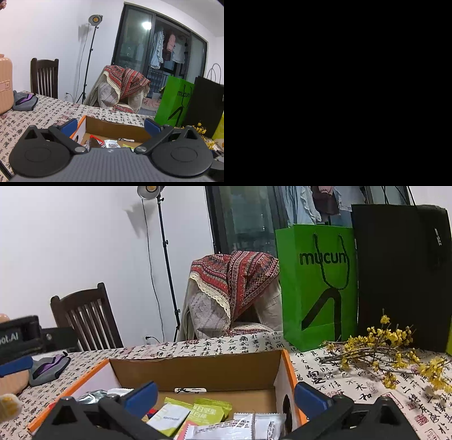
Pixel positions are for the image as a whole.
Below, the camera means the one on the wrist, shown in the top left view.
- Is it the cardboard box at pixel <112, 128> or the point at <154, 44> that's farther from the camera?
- the point at <154, 44>
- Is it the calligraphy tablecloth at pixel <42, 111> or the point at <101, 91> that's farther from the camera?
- the point at <101, 91>
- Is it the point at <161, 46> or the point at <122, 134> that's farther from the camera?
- the point at <161, 46>
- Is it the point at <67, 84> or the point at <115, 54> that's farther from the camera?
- the point at <115, 54>
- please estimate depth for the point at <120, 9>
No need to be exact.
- approx. 1.5 metres
